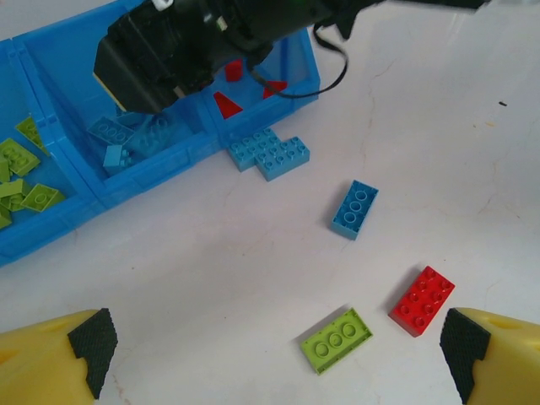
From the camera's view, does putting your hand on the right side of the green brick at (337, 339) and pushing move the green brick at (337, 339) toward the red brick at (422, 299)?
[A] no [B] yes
A
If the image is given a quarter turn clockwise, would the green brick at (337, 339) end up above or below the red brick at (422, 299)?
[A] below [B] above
B
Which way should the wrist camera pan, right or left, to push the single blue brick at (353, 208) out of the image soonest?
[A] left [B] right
A
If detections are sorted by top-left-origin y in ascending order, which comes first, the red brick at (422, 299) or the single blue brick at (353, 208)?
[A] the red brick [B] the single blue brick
B
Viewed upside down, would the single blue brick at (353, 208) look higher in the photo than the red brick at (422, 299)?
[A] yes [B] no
B
